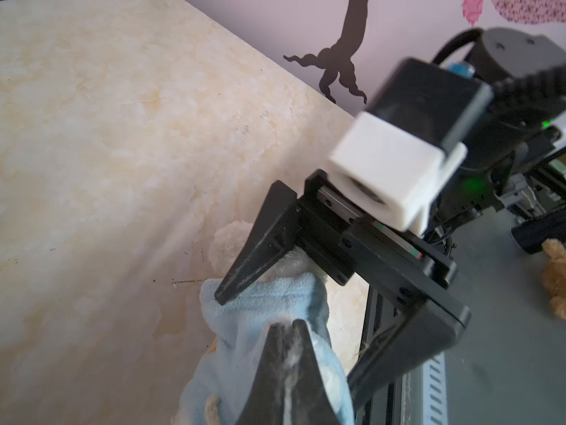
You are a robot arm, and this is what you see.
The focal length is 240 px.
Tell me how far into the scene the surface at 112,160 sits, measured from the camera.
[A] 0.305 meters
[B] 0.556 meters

[A] 0.305 meters

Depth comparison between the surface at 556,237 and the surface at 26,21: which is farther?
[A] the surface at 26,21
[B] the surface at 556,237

[B] the surface at 556,237

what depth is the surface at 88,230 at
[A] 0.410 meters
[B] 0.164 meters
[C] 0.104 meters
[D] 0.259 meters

[D] 0.259 meters

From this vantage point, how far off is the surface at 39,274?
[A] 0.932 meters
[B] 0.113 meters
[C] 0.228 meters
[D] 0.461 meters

[C] 0.228 meters

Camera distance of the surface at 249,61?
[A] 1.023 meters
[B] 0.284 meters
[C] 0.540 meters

[C] 0.540 meters

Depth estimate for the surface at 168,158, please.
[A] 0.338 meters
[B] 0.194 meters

[A] 0.338 meters

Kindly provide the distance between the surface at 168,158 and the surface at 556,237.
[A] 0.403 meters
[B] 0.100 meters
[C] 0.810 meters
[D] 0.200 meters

[C] 0.810 meters

